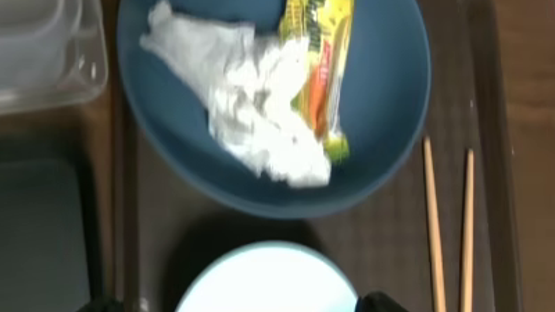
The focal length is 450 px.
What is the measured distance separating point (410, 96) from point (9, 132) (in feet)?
0.831

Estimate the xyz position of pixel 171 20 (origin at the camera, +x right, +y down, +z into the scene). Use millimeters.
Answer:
(-67, -85, 277)

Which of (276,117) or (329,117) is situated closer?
(276,117)

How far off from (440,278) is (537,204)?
11.9 cm

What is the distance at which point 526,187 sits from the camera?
1.297 feet

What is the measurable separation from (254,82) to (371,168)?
0.302 feet

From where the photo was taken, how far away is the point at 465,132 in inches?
14.82

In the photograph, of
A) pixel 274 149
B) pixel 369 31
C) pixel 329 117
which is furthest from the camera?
pixel 369 31

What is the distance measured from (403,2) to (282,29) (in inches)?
3.30

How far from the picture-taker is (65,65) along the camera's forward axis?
26.7cm

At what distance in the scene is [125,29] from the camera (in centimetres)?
24.6

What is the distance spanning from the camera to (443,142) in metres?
0.368

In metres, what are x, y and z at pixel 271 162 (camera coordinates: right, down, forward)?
(-0.005, 0.004, 0.280)

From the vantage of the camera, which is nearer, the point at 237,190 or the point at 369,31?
the point at 237,190

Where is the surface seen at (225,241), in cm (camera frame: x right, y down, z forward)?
(-3.5, 5.7, 29.5)

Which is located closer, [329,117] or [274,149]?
[274,149]

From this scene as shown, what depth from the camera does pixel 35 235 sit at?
0.828ft

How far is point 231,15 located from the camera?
308 mm

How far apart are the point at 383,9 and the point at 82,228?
24.7 cm

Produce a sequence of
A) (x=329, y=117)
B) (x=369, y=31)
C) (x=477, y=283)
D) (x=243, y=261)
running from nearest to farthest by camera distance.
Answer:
(x=243, y=261) → (x=329, y=117) → (x=369, y=31) → (x=477, y=283)

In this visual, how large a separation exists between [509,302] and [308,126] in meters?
0.216

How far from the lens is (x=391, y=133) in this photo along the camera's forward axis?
11.98 inches

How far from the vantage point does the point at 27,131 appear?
0.840 ft
